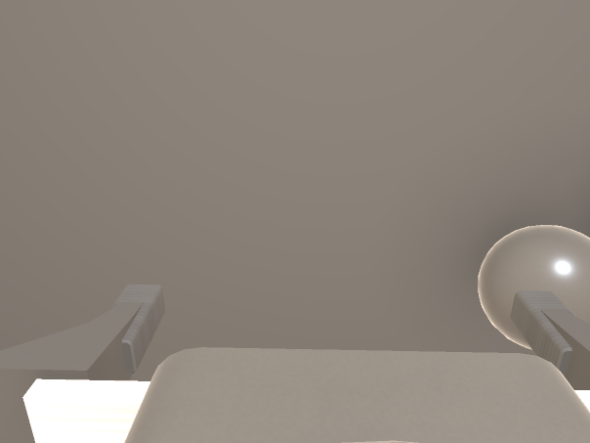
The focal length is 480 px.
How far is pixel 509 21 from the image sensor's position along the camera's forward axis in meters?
0.148

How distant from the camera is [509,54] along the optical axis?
0.499ft

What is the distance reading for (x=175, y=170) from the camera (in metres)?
0.175

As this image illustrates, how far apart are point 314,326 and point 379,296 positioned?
0.101 ft

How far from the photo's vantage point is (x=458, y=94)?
0.158 m

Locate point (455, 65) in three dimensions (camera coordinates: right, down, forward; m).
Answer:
(0.052, -0.050, 0.154)

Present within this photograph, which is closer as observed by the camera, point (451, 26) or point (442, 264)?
point (451, 26)

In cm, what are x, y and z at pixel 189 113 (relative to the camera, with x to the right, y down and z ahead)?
(-3.7, -3.7, 16.6)

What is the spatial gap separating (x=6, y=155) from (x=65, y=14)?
0.058 metres

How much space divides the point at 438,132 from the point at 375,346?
0.309 feet

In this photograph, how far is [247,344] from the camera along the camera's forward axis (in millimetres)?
207

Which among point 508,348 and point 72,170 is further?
point 508,348

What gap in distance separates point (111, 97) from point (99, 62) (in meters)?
0.012

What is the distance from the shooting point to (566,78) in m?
0.154

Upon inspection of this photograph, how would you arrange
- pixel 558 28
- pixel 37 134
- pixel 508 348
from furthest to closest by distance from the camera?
pixel 508 348
pixel 37 134
pixel 558 28

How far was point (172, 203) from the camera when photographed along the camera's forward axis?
0.181 metres

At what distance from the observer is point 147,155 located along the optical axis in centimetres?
17.3
